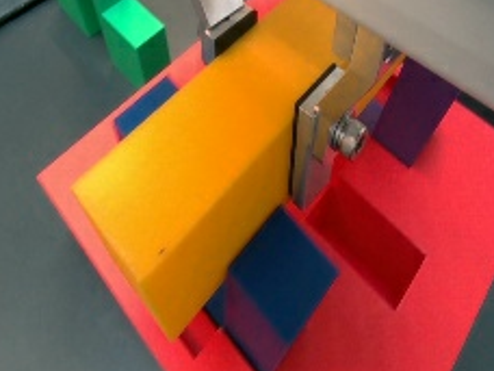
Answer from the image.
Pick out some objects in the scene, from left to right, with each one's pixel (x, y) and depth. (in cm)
blue block: [159, 94]; 15.8 cm
purple block: [421, 98]; 18.4 cm

